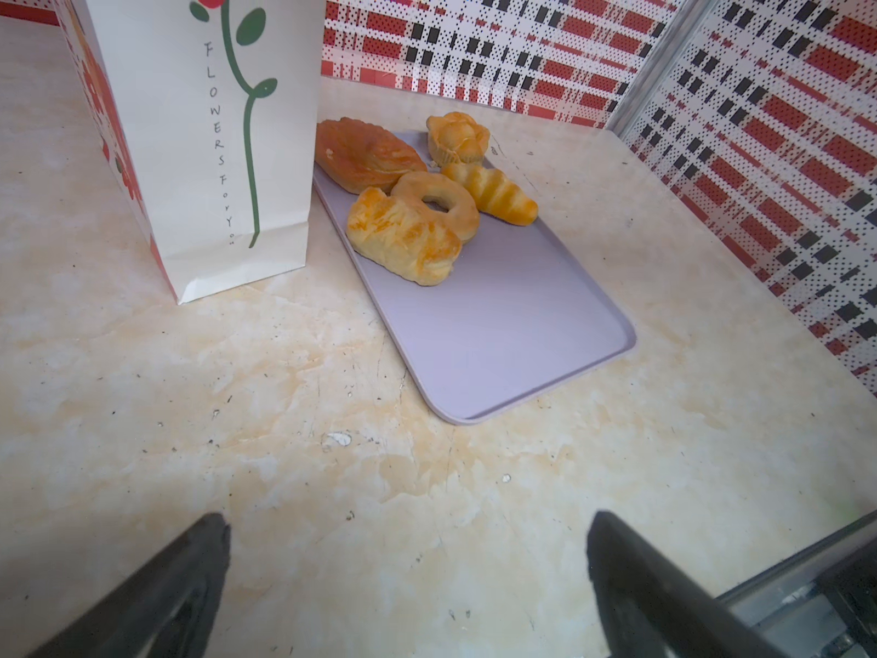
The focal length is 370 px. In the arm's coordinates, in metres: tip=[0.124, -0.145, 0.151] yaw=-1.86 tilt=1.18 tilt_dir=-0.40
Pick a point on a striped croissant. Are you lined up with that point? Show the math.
Striped croissant: at (493, 191)
Spot straight below the gripper: (333, 602)
Error right in the picture ≈ 0.144 m
Error up in the picture ≈ 0.384 m
Picture right, in the arm's axes = (cos(yaw), sin(yaw)) = (cos(-1.86), sin(-1.86)) = (-0.285, -0.958)
Picture up, in the arm's axes = (-sin(yaw), cos(yaw)) = (0.958, -0.285)
Move = error right * picture right + error up * picture up = 0.144 * (-0.285, -0.958) + 0.384 * (0.958, -0.285) = (0.327, -0.247) m
New position = tip + move = (0.124, -0.145) + (0.327, -0.247) = (0.451, -0.392) m
Length of the move = sqrt(0.327^2 + (-0.247)^2) = 0.410 m
Lined up (within 0.02 m)? 0.410 >= 0.02, so no
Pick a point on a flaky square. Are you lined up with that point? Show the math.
Flaky square: at (402, 236)
Spot straight below the gripper: (333, 602)
Error right in the picture ≈ 0.027 m
Error up in the picture ≈ 0.252 m
Picture right, in the arm's axes = (cos(yaw), sin(yaw)) = (cos(-1.86), sin(-1.86)) = (-0.285, -0.958)
Picture up, in the arm's axes = (-sin(yaw), cos(yaw)) = (0.958, -0.285)
Move = error right * picture right + error up * picture up = 0.027 * (-0.285, -0.958) + 0.252 * (0.958, -0.285) = (0.234, -0.098) m
New position = tip + move = (0.124, -0.145) + (0.234, -0.098) = (0.358, -0.243) m
Length of the move = sqrt(0.234^2 + (-0.098)^2) = 0.254 m
Lined up (within 0.02 m)? 0.254 >= 0.02, so no
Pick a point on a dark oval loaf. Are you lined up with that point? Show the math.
Dark oval loaf: at (367, 154)
Spot straight below the gripper: (333, 602)
Error right in the picture ≈ -0.012 m, after correcting for the viewing angle (in raw pixels, the point is right of the landing spot)
Error up in the picture ≈ 0.371 m
Picture right, in the arm's axes = (cos(yaw), sin(yaw)) = (cos(-1.86), sin(-1.86)) = (-0.285, -0.958)
Picture up, in the arm's axes = (-sin(yaw), cos(yaw)) = (0.958, -0.285)
Move = error right * picture right + error up * picture up = -0.012 * (-0.285, -0.958) + 0.371 * (0.958, -0.285) = (0.359, -0.094) m
New position = tip + move = (0.124, -0.145) + (0.359, -0.094) = (0.483, -0.239) m
Length of the move = sqrt(0.359^2 + (-0.094)^2) = 0.371 m
Lined up (within 0.02 m)? 0.371 >= 0.02, so no
